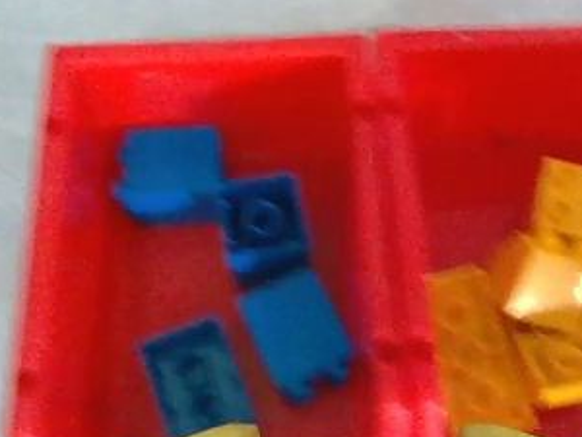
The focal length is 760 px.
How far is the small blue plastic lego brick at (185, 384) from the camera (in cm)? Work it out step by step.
Physical size ~ 3.2 cm
Endpoints: (155, 394), (237, 368)
Apparent size = sqrt((237 - 155)**2 + (394 - 368)**2) = 86 px
Distance = focal length * physical size / apparent size = 760 * 3.2 / 86 = 28.3 cm
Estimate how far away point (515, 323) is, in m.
0.295
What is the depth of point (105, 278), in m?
0.313
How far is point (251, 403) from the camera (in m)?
0.301
